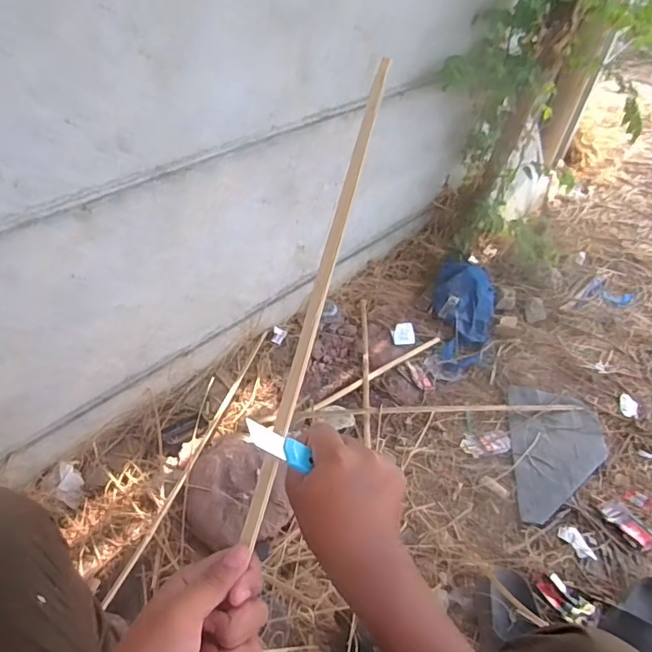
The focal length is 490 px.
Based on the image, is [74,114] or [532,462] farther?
[532,462]

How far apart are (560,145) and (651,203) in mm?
401

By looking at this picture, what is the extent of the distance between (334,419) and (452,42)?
0.990 metres

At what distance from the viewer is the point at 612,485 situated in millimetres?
1057

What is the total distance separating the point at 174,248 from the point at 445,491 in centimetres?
74.6

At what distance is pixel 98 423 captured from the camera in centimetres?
100.7

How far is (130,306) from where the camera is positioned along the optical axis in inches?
37.58

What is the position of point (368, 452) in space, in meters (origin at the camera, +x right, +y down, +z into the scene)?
(0.030, 0.096, 0.362)

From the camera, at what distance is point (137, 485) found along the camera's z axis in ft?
3.140

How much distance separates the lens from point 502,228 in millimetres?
1661

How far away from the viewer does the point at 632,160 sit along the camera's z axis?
89.99 inches

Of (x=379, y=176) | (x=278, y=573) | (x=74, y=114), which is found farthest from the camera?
(x=379, y=176)

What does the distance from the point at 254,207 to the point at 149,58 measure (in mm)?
364

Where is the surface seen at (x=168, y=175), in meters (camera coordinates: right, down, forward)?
(-0.281, -0.255, 0.889)

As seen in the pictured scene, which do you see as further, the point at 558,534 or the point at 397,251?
the point at 397,251

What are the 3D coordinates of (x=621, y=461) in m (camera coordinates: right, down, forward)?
(0.638, 0.305, 1.106)

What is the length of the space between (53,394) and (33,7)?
603 mm

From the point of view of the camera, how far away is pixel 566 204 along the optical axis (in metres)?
2.002

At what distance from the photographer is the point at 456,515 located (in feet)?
3.234

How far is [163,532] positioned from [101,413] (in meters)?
0.301

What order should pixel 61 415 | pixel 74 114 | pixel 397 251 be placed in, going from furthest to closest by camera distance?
pixel 397 251, pixel 61 415, pixel 74 114

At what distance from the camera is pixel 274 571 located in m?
0.823

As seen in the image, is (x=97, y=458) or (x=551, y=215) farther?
(x=551, y=215)
